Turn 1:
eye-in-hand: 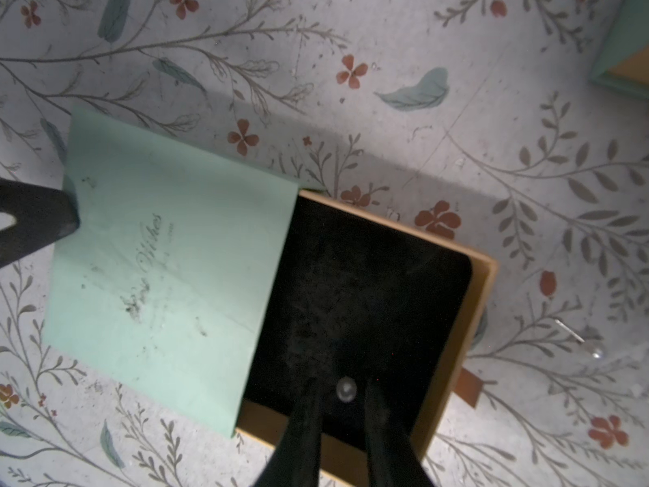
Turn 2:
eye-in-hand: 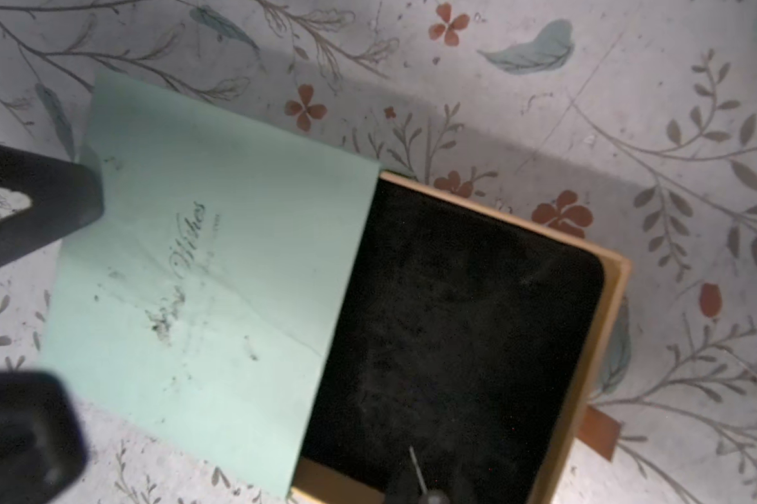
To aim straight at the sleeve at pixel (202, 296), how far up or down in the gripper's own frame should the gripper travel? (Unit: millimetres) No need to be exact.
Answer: up by 24 millimetres
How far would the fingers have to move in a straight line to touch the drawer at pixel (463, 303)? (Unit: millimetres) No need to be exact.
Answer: approx. 46 millimetres
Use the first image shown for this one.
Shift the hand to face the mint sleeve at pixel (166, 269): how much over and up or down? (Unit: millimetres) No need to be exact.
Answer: left by 65 millimetres, then up by 35 millimetres
